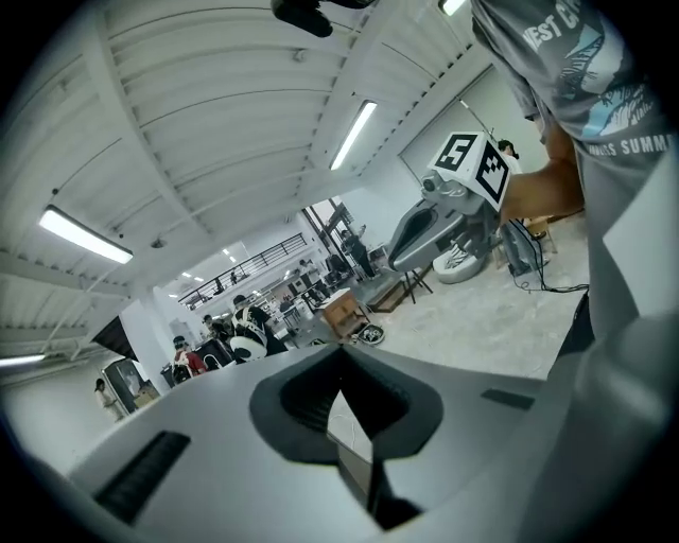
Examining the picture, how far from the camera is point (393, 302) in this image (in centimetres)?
288.4

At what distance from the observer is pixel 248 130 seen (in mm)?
1206

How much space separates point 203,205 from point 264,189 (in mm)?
974

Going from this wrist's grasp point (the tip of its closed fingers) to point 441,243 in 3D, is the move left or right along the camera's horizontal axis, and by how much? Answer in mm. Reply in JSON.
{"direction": "right", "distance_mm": 110}

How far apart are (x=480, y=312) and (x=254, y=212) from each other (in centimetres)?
371.5

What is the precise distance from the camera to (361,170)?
364.9 cm

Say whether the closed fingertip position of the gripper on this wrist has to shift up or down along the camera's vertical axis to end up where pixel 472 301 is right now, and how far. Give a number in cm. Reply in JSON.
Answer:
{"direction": "down", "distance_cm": 35.4}

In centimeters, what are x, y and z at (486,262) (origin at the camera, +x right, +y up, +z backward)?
(243.7, 11.0, -210.4)

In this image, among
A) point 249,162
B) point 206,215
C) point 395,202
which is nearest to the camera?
point 249,162

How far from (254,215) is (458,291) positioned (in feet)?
11.902

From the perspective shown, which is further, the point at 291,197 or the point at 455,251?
the point at 291,197

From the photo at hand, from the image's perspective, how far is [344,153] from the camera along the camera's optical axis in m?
2.031

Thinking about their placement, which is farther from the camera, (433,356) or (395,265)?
(433,356)

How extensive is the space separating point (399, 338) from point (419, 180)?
331.5cm

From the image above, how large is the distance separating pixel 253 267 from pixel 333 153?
20.786 feet

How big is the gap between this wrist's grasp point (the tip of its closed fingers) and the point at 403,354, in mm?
1924

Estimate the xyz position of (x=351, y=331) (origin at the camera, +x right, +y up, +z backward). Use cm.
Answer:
(21.9, -109.1, -268.6)

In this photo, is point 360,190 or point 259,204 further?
point 360,190

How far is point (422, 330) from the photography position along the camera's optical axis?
1812 mm

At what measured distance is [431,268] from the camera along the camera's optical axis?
3.421 meters

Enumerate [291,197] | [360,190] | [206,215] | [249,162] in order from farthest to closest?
[360,190]
[291,197]
[206,215]
[249,162]

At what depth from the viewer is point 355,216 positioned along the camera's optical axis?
15.924ft

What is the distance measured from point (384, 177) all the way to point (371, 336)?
3.539 m

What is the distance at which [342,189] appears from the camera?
3.625 meters

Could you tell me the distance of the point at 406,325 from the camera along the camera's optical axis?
83.89 inches

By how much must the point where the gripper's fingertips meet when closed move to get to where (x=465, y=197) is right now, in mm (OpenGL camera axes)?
(133, 133, -33)

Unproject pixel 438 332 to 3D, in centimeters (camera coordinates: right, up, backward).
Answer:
(114.4, -73.1, -160.2)
